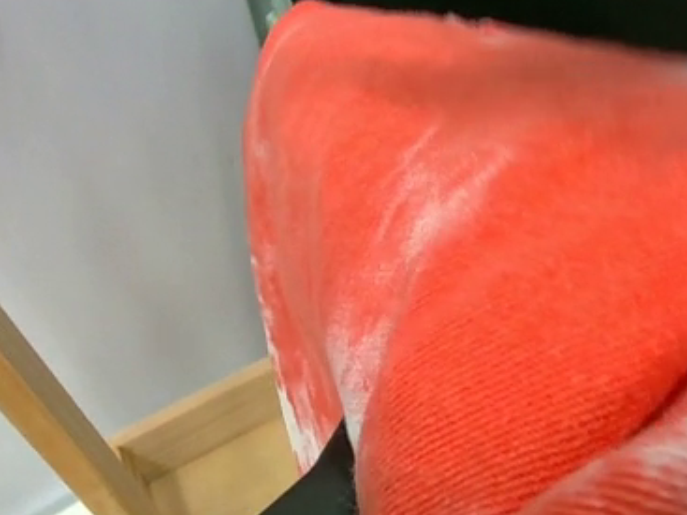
Which object has the greater depth, point (442, 491) or point (90, 105)? Answer in JSON.
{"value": "point (90, 105)"}
Which one is closer up, point (448, 444) or point (4, 467)? Answer in JSON.
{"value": "point (448, 444)"}
What's the as-the-crow-flies distance from point (90, 105) to point (92, 304) in inches? Answer in JSON.
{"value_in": 5.6}
Measured from the camera, is point (626, 306) farther than point (92, 304)? Answer in JSON.
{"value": false}
